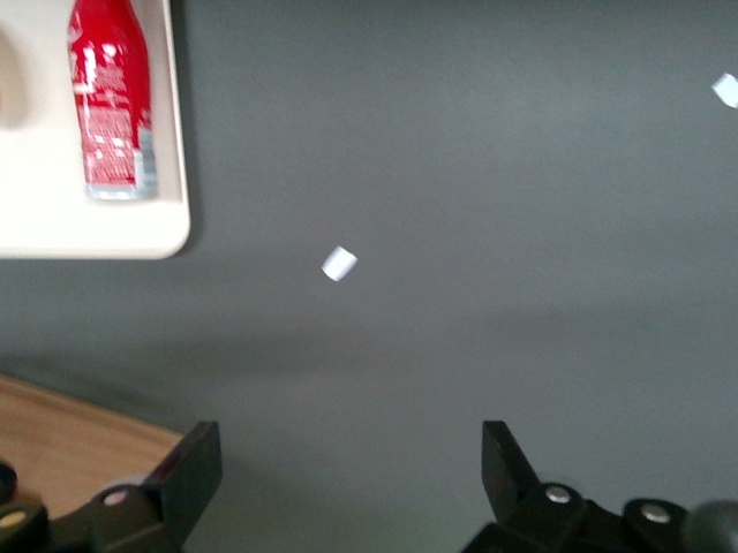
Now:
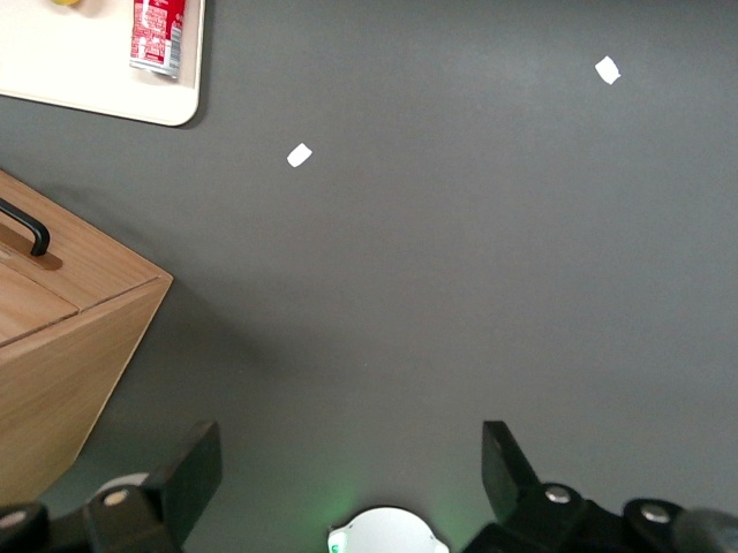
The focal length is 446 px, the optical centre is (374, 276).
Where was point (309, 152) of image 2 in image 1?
[351, 258]
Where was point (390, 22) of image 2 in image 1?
[437, 73]
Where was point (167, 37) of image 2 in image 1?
[135, 146]
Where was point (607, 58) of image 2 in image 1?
[725, 75]
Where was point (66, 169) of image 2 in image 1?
[19, 333]
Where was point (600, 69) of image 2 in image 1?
[719, 90]
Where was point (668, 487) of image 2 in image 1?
out of view
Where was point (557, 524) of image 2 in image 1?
on the gripper
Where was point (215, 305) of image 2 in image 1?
[254, 464]
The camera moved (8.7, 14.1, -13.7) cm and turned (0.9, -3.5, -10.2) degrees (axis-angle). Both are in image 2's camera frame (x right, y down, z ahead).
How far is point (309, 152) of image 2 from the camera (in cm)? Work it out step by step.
In image 1: (351, 258)
Lens distortion: small
Without the rotation = (351, 258) rotated by (-0.9, 3.5, 10.2) degrees = (381, 264)
Parallax in y = 264 - 152 = 112 px
Pixels from centre = 264 - 276 = -12 px
Depth = (focal length * move down - pixels from centre * move ahead) / parallax = (446 * 14.1 - (-12) * (-13.7)) / 112 = (6288.6 - 164.4) / 112 = 6124.2 / 112 = 54.7 cm
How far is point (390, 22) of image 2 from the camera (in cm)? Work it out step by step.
In image 1: (437, 73)
Lens distortion: small
Without the rotation = (437, 73) rotated by (-0.9, 3.5, 10.2) degrees = (499, 96)
Parallax in x = 499 - 390 = 109 px
Pixels from centre = 499 - 374 = 125 px
Depth = (focal length * move right - pixels from centre * move ahead) / parallax = (446 * 8.7 - 125 * (-13.7)) / 109 = (3880.2 - (-1712.5)) / 109 = 5592.7 / 109 = 51.3 cm
